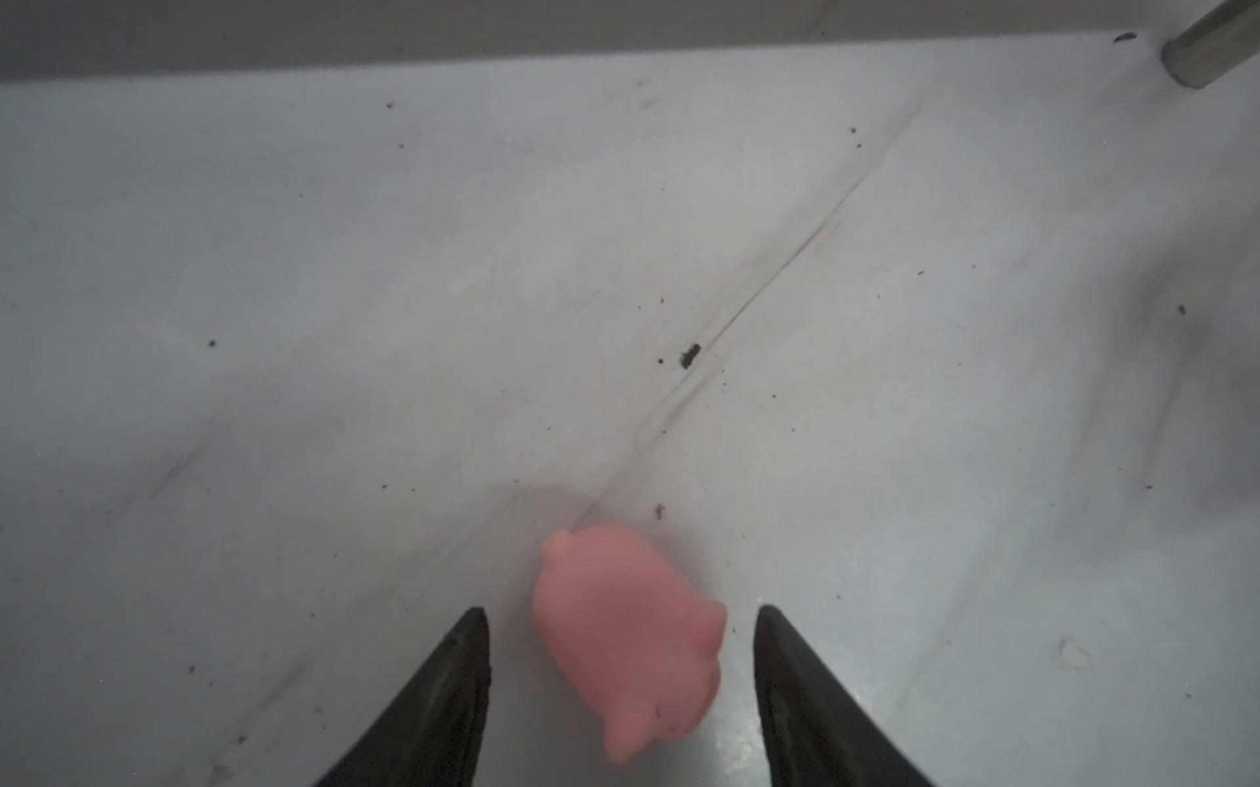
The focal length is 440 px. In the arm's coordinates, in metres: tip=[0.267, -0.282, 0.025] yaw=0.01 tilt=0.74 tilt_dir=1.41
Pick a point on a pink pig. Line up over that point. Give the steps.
Pink pig: pixel (632, 632)
Spot straight below the gripper: (620, 637)
Error right in the image ≈ 0.001 m
Error up in the image ≈ 0.003 m
Image right, in the arm's axes = (cos(yaw), sin(yaw)) = (cos(0.01), sin(0.01)) = (1.000, 0.010)
Image up, in the arm's axes = (-sin(yaw), cos(yaw)) = (-0.010, 1.000)
Move = error right * image right + error up * image up = 0.001 * (1.000, 0.010) + 0.003 * (-0.010, 1.000) = (0.001, 0.003) m
Target = tip + move = (0.267, -0.282) + (0.001, 0.003) = (0.268, -0.279) m
Distance to move = sqrt(0.001^2 + 0.003^2) = 0.003 m
Lined up to begin with (within 0.02 m)? 0.003 < 0.02, so yes
